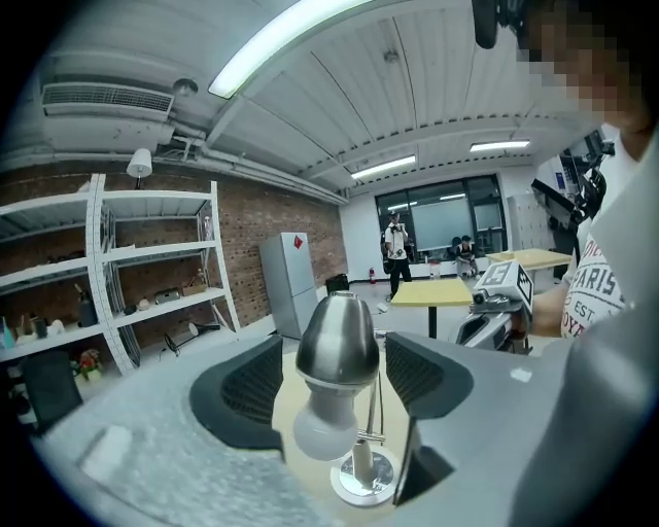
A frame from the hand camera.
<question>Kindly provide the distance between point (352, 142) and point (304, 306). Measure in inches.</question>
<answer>102.4 in.</answer>
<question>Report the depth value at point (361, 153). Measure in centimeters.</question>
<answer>221.8 cm.</answer>
